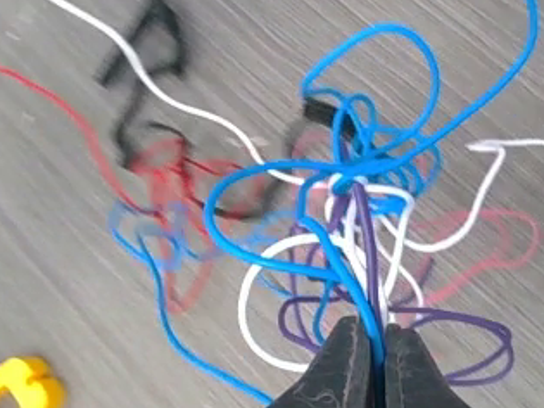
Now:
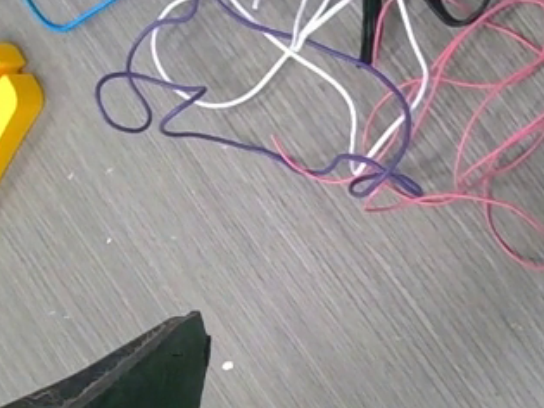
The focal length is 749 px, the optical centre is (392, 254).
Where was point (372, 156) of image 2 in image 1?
hidden
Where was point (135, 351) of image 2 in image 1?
on the gripper
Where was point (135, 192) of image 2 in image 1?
out of view
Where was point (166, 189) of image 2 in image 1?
out of view
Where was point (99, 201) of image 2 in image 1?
out of view
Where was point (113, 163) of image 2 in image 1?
out of view
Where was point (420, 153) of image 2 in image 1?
hidden
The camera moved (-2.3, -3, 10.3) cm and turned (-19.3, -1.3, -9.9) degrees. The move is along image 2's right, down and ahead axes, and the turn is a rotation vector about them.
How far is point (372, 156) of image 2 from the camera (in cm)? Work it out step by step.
In image 1: hidden, so can't triangulate
Depth by eye ≈ 29.0 cm
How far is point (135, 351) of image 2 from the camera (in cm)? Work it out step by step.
In image 1: it moves with the camera, so can't triangulate
Depth by eye ≈ 12.2 cm
